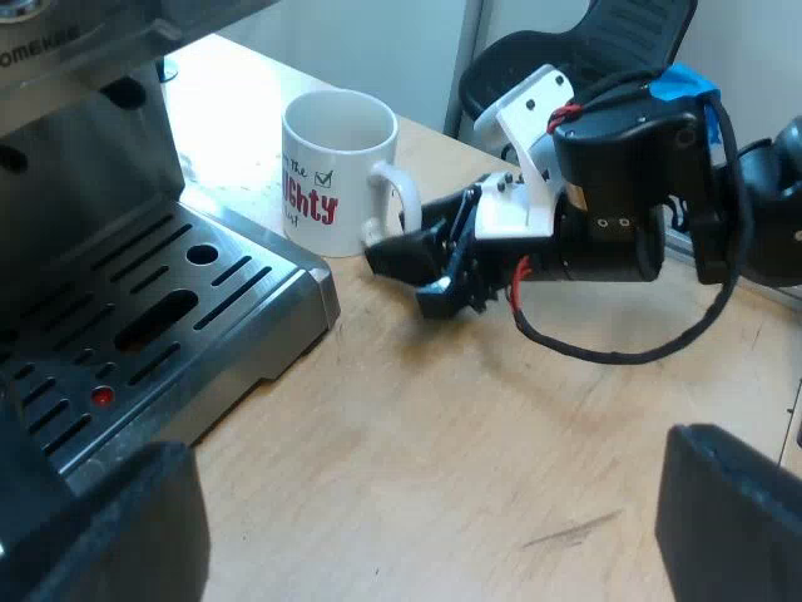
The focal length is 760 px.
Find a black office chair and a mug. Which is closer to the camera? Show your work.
Black office chair: pixel (508, 63), depth ~ 131.0 cm
Mug: pixel (328, 169), depth ~ 50.7 cm
Compare the depths: 50.7 < 131.0
Closer to the camera: mug
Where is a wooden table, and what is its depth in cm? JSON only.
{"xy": [476, 464], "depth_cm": 45.3}
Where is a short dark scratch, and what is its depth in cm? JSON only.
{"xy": [570, 532], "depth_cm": 43.0}
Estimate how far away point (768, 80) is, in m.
1.268
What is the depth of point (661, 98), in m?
0.356
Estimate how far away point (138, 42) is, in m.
0.283
